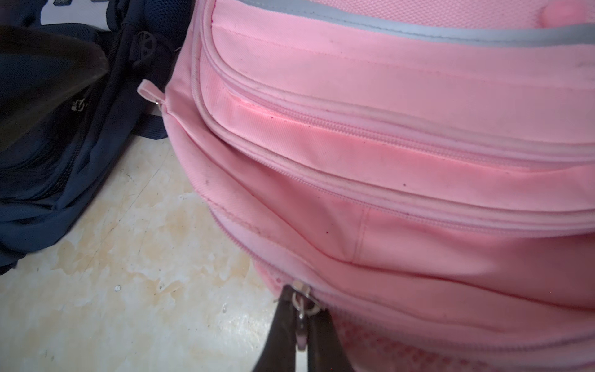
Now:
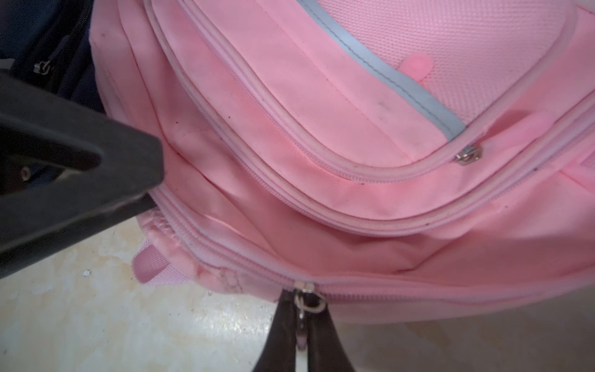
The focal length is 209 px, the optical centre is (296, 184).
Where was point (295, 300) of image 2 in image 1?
on the gripper
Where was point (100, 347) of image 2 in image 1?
[130, 357]
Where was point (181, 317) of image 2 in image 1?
[198, 333]
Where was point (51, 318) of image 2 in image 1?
[89, 329]
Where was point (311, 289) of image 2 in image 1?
moved
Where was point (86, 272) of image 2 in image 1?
[117, 288]
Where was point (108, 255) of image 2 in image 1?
[135, 272]
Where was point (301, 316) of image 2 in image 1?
on the gripper
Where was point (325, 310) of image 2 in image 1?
on the gripper
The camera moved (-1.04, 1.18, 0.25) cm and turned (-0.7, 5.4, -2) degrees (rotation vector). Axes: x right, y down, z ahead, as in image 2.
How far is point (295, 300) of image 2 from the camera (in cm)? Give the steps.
Same point in image 1: it moves with the camera, so can't triangulate
Estimated depth ≈ 8.4 cm
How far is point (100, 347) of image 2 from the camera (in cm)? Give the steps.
Same point in image 1: (130, 357)
Lens distortion: small, but non-square pixels can throw off triangulation
Estimated depth ≈ 15.7 cm
